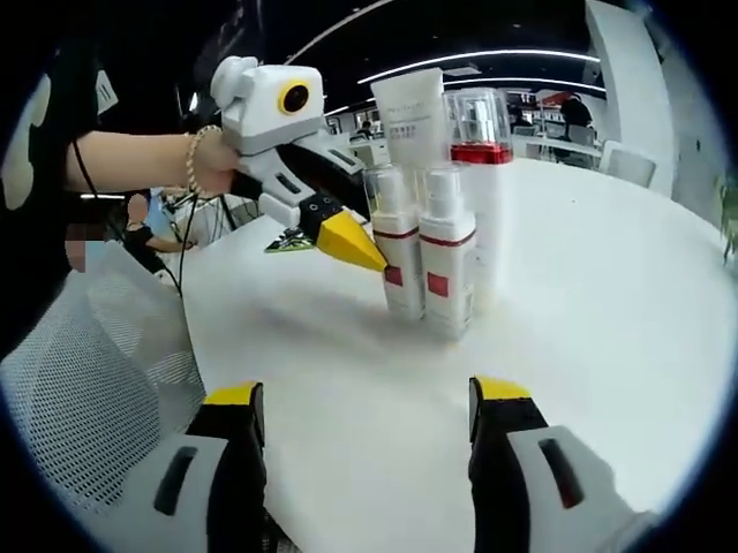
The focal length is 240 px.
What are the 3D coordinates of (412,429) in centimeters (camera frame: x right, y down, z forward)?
(2.7, 8.9, 12.0)

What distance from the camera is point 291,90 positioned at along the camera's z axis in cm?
12.4

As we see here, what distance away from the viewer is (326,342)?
7.69 inches

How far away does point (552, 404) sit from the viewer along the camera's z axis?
101mm

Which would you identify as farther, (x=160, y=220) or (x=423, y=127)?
(x=160, y=220)

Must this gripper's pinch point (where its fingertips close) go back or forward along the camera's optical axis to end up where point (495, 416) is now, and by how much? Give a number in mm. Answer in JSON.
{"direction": "back", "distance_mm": 59}

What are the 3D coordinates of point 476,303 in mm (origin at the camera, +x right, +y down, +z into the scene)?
(88, 21, 178)

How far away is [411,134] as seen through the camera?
152 millimetres

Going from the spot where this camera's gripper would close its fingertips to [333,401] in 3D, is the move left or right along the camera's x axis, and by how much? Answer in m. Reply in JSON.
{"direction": "left", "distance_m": 0.033}

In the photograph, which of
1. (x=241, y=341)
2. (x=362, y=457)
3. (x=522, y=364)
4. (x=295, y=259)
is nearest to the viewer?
(x=362, y=457)

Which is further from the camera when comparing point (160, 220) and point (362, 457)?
point (160, 220)

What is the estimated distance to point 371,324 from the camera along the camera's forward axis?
0.203m

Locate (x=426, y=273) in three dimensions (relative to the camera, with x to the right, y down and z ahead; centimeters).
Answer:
(3.7, -0.2, 14.8)

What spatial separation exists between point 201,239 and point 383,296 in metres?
1.754

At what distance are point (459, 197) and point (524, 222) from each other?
26.6cm

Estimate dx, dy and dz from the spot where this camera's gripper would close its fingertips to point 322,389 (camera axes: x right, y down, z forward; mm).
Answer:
(-42, 24, 29)

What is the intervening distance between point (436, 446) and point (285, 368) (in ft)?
0.419

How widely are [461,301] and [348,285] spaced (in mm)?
141

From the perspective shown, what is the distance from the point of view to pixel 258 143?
0.144 metres

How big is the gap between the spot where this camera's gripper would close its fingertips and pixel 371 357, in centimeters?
4.7

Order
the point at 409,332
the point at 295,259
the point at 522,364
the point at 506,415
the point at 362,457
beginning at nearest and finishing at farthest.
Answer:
the point at 506,415, the point at 362,457, the point at 522,364, the point at 409,332, the point at 295,259

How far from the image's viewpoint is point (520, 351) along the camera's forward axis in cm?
14.3

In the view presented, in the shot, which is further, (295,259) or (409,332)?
(295,259)

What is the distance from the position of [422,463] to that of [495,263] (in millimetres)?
136

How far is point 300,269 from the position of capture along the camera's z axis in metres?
0.315

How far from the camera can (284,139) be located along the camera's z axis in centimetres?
16.0

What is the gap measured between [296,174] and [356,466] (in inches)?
8.78
